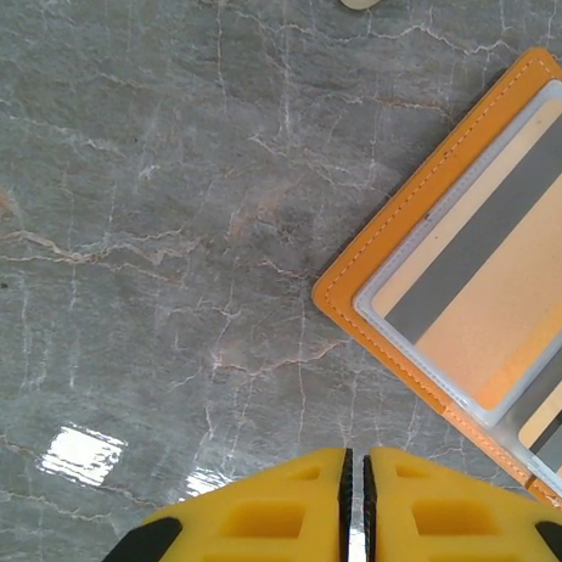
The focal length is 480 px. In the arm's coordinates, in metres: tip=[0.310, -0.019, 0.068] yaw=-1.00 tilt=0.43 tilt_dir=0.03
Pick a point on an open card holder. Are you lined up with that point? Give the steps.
Open card holder: pixel (339, 291)
Spot straight below the gripper: (317, 387)
Offset right in the image ~ 0.007 m
Offset up in the image ~ 0.031 m
Image right, in the arm's axes = (cos(yaw), sin(yaw)) = (cos(-1.00), sin(-1.00)) = (0.540, -0.841)
Image up, in the arm's axes = (-sin(yaw), cos(yaw)) = (0.841, 0.540)
Move = offset right * image right + offset up * image up = 0.007 * (0.540, -0.841) + 0.031 * (0.841, 0.540) = (0.030, 0.011) m
New position = tip + move = (0.310, -0.019) + (0.030, 0.011) = (0.340, -0.008) m
Length of the move = sqrt(0.030**2 + 0.011**2) = 0.032 m
Lined up (within 0.02 m)? 0.032 >= 0.02, so no
